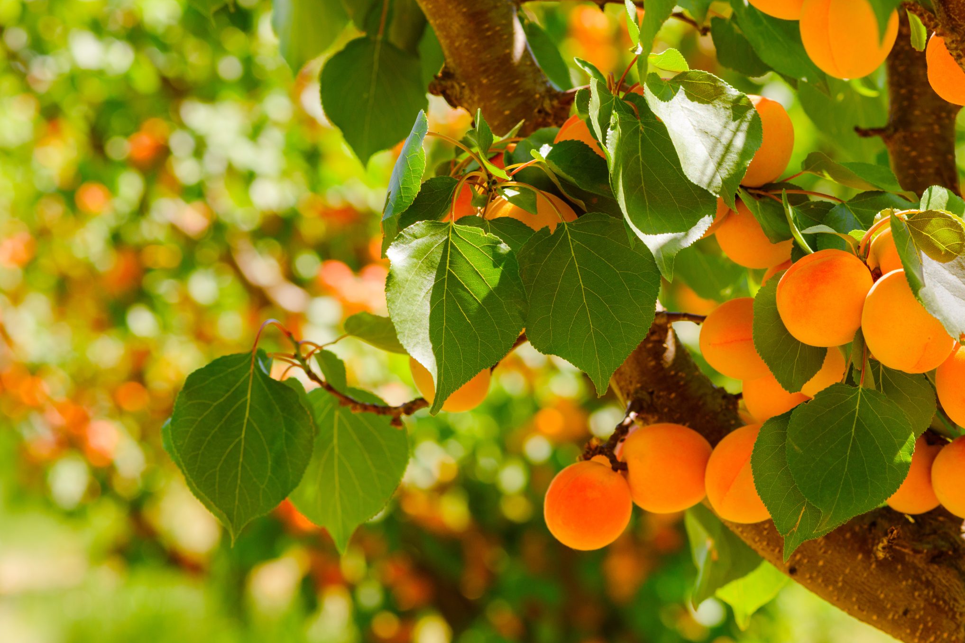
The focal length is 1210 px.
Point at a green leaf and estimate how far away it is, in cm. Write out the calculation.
Pixel: (453, 301)
Opposite edges: (441, 224), (465, 381)
Apparent size = √((465 − 441)² + (381 − 224)²) = 159 px
True size ≈ 7.2 cm
Distance = focal length × true size / apparent size = 1210 × 7.2 / 159 = 54.8 cm
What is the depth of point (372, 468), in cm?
74.8
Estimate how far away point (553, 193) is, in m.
0.610
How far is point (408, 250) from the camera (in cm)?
53.9
